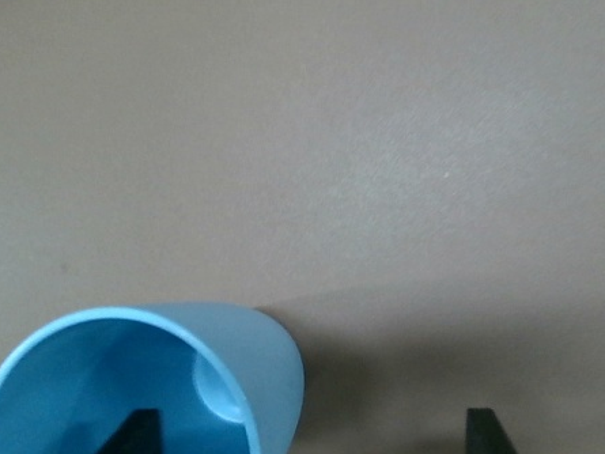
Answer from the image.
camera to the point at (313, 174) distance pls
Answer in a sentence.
The picture puts the point at (313, 174) at a depth of 22.5 cm.

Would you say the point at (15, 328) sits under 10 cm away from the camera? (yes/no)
No

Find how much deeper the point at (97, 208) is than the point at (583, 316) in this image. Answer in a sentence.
The extra depth of the point at (97, 208) over the point at (583, 316) is 4.5 cm.

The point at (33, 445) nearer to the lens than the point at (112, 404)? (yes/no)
Yes

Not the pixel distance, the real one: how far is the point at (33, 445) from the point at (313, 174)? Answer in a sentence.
The real-world distance between the point at (33, 445) and the point at (313, 174) is approximately 13.6 cm.

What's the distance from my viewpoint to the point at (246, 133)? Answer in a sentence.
The camera sees the point at (246, 133) at a depth of 23.2 cm.

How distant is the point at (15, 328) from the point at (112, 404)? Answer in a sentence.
The estimated distance from the point at (15, 328) to the point at (112, 404) is 9.6 cm.

